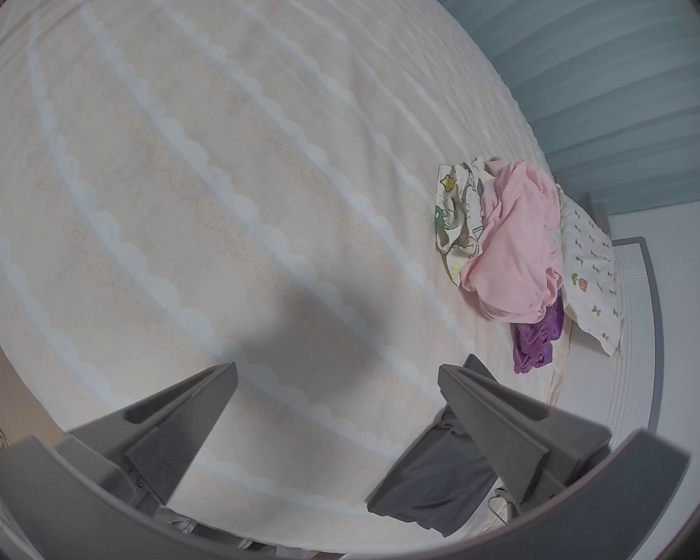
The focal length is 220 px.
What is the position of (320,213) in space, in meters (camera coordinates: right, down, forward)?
(-0.022, -0.051, 0.165)

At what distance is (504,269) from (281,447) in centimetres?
26.5

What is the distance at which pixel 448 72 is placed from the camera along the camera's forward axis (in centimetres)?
31.1

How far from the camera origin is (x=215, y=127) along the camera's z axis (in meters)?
0.12

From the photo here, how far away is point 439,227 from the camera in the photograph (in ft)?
0.75

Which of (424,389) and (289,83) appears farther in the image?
(424,389)

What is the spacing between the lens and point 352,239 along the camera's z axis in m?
0.18

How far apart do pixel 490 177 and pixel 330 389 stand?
0.35 metres

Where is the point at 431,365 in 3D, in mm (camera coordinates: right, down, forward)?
(89, 94, 227)

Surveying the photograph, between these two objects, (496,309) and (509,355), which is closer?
(496,309)

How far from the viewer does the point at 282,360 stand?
0.15 meters

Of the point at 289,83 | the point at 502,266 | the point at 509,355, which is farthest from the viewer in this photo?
the point at 509,355

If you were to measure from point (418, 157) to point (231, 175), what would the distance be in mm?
204

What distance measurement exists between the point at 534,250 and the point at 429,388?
0.641ft

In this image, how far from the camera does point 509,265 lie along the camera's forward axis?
0.20 meters

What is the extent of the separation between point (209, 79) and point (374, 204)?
18.3cm

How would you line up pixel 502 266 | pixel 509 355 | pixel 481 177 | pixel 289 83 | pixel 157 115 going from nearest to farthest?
pixel 157 115 < pixel 289 83 < pixel 502 266 < pixel 481 177 < pixel 509 355

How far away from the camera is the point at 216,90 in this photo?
11.8 cm

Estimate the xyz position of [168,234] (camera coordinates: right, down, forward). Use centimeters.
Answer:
(-11.4, -2.7, 11.0)

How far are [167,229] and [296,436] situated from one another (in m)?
0.18

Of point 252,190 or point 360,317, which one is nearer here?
point 252,190

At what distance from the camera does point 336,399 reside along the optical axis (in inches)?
6.64

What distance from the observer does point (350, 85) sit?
18.3 centimetres
